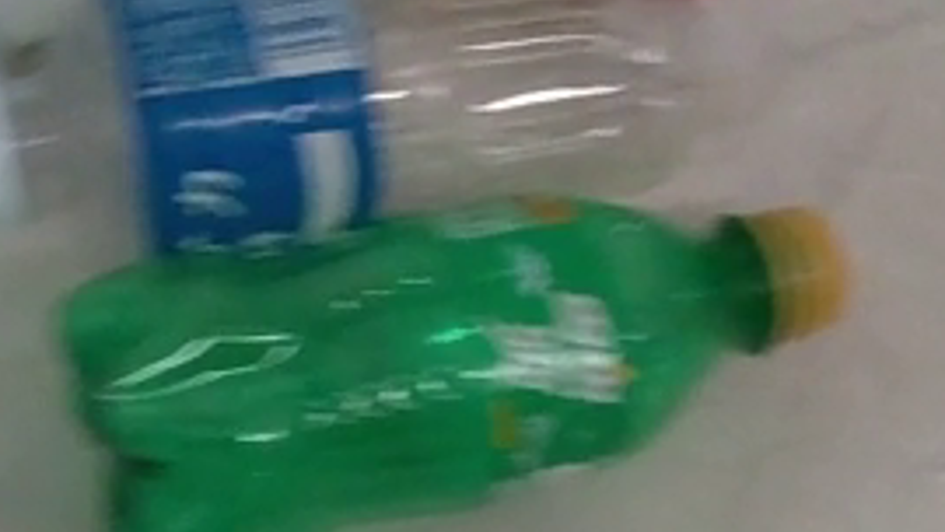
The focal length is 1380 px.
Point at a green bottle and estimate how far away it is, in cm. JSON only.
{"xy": [400, 379], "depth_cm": 24.7}
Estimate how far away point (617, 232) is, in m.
0.270
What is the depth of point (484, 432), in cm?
25.4
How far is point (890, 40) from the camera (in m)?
0.391
